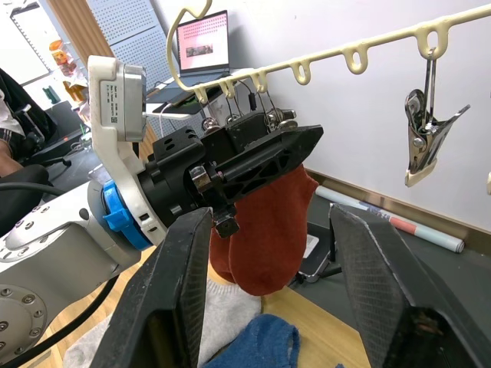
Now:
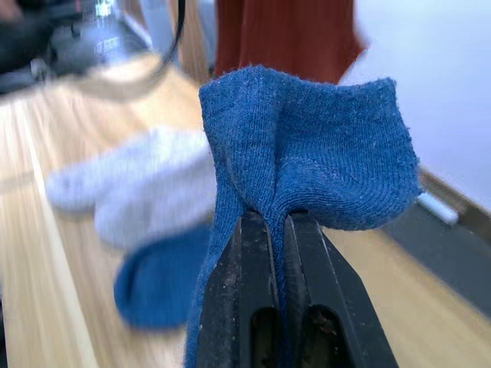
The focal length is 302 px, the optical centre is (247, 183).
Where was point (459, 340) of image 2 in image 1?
out of view
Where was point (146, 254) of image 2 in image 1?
out of view
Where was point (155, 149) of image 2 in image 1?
hidden
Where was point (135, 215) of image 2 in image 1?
out of view
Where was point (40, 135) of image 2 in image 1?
hidden
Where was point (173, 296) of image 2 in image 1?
out of view
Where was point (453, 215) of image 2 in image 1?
[458, 239]
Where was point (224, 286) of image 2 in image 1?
on the gripper
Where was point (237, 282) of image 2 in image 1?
on the gripper
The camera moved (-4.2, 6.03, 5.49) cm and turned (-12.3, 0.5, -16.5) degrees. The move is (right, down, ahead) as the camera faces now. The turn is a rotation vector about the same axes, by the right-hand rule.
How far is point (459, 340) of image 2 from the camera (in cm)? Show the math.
In image 1: out of view, so can't triangulate
Depth ~ 22.6 cm
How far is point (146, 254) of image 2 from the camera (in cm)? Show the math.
In image 1: out of view, so can't triangulate
Depth ~ 26.5 cm
